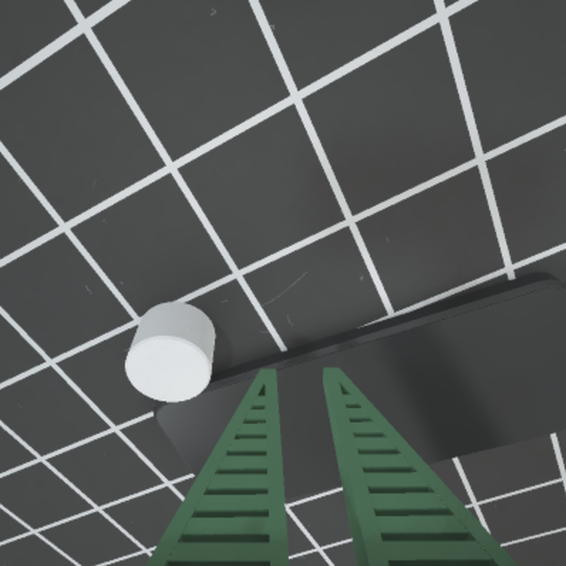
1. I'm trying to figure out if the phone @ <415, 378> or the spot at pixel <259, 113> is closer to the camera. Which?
The spot at pixel <259, 113> is closer.
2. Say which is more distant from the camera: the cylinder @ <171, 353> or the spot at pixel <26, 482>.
I'd go with the spot at pixel <26, 482>.
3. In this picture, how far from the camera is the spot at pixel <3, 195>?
The depth is 127 mm.
